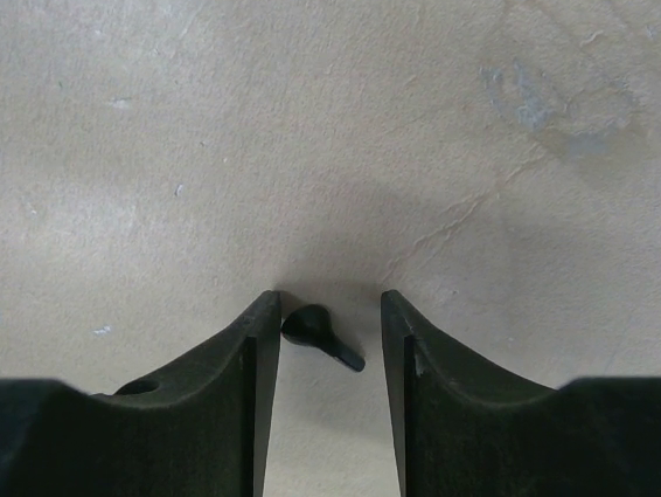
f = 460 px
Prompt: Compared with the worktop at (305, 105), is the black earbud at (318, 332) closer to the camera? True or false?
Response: False

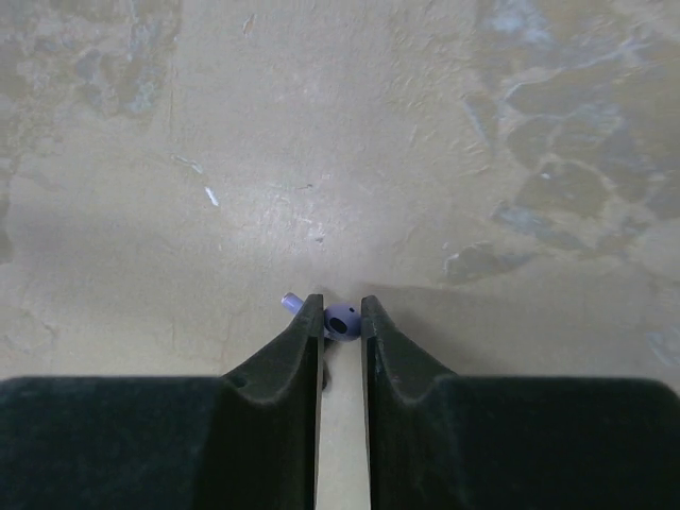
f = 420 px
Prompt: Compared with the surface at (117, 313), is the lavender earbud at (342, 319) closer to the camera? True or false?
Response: True

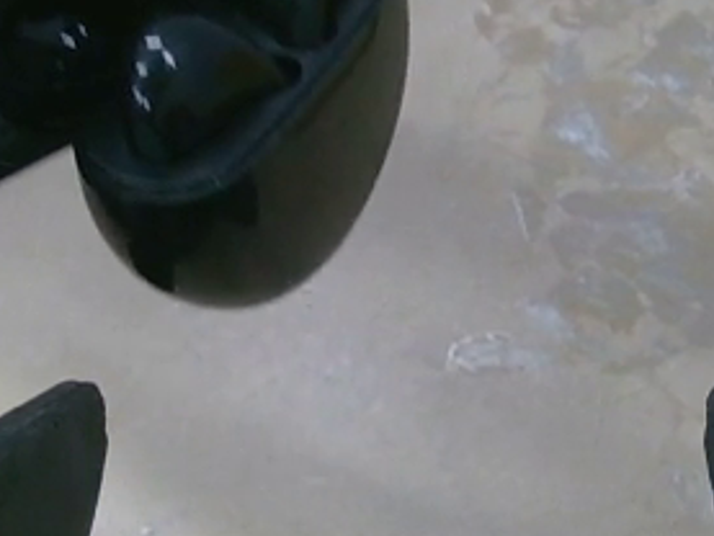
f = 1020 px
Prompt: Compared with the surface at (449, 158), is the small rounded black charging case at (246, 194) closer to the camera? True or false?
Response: True

